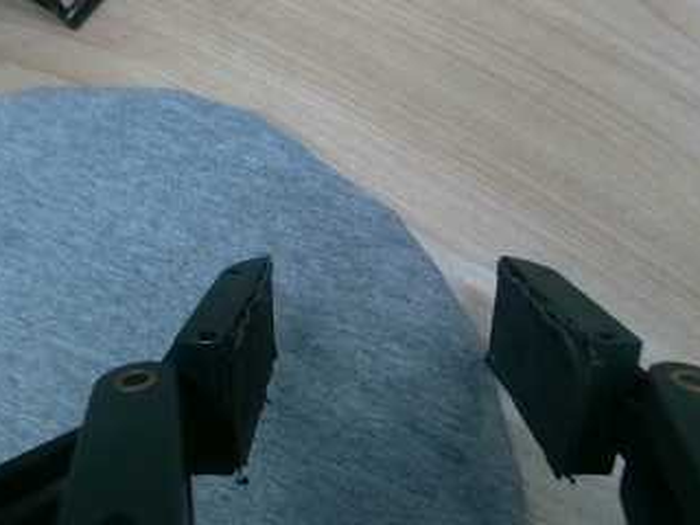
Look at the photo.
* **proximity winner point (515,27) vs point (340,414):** point (340,414)
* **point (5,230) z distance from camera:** 12.5 centimetres
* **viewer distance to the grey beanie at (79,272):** 12.2 centimetres
